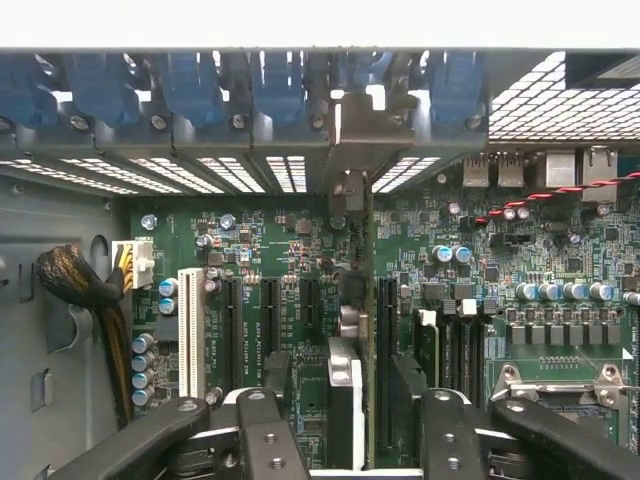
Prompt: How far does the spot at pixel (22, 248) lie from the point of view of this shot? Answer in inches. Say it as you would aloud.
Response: six inches

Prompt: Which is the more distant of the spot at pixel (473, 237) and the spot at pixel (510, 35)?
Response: the spot at pixel (473, 237)

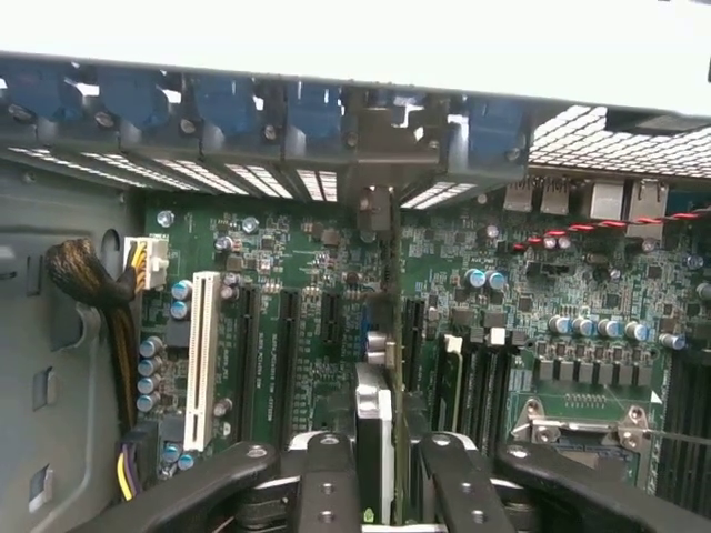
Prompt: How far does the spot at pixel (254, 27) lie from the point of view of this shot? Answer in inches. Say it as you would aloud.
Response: three inches

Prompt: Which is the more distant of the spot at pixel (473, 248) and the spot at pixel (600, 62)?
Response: the spot at pixel (473, 248)

